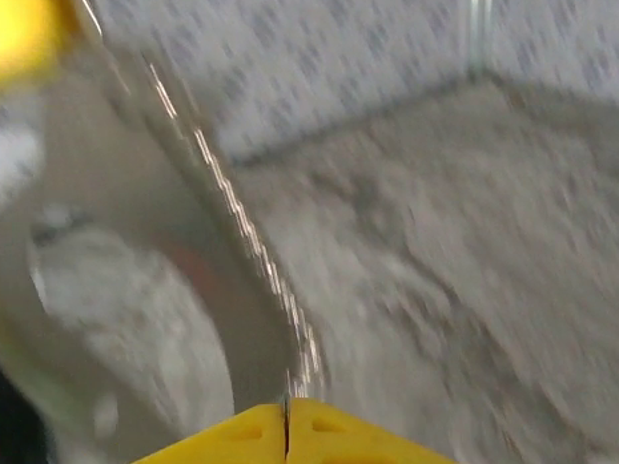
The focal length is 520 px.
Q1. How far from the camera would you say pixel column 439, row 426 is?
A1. It's roughly 34.2 cm from the lens.

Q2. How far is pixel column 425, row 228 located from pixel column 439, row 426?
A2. Somewhere around 22.8 cm.

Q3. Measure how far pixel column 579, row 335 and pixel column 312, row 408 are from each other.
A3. I'd say 36.1 cm.

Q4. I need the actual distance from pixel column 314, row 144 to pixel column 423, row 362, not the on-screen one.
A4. Close to 41.2 cm.

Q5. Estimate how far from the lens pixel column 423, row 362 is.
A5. Approximately 38.7 cm.

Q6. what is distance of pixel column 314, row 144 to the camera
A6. Somewhere near 72.8 cm.

